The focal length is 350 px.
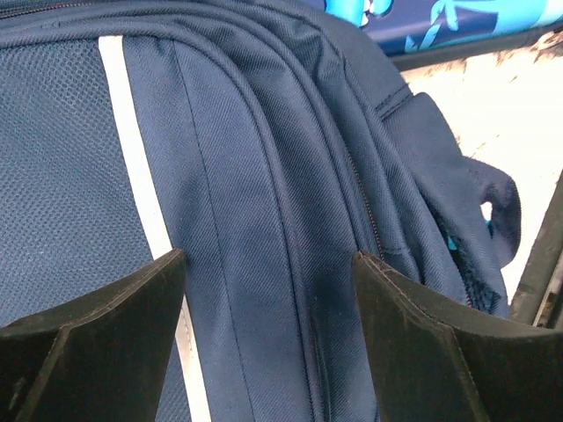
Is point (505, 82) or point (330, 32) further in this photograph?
point (505, 82)

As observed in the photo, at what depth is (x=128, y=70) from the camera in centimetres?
12.8

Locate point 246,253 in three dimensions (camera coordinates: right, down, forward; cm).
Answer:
(-1.5, 1.5, 13.8)

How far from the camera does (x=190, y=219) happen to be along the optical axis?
0.453 ft

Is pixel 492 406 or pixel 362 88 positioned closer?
pixel 492 406

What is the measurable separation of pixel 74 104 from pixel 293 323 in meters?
0.120

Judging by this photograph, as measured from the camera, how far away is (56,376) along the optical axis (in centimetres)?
6.5

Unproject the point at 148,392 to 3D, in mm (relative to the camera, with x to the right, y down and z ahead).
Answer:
(-43, 56, 107)

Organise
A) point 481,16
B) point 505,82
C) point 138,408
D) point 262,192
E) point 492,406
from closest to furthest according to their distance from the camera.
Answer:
point 492,406 < point 138,408 < point 262,192 < point 481,16 < point 505,82

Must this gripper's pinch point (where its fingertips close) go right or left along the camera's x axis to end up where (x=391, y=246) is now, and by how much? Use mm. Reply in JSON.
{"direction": "right", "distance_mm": 53}

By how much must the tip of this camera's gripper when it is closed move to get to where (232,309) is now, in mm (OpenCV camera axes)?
(-15, 21, -6)

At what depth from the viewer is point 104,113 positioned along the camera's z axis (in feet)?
0.427

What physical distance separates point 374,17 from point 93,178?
0.516ft

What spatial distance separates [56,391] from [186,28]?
12.2cm

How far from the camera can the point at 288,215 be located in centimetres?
13.2

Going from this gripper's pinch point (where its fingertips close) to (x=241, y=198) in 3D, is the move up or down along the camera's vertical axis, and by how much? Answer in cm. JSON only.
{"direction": "up", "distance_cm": 2.5}

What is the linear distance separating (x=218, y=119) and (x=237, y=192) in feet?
0.096

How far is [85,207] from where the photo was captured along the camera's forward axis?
0.137 metres

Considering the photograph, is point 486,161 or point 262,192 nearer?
point 262,192

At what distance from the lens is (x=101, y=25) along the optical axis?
0.124 meters

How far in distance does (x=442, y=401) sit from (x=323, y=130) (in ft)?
0.332

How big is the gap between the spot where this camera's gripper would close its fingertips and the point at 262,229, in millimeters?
20

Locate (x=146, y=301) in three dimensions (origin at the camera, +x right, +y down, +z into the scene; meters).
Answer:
(-0.042, 0.027, 0.106)

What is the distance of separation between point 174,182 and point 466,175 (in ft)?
0.432

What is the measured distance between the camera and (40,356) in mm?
61

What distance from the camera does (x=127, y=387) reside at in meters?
0.094

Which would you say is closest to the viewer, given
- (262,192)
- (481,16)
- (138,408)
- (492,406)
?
(492,406)
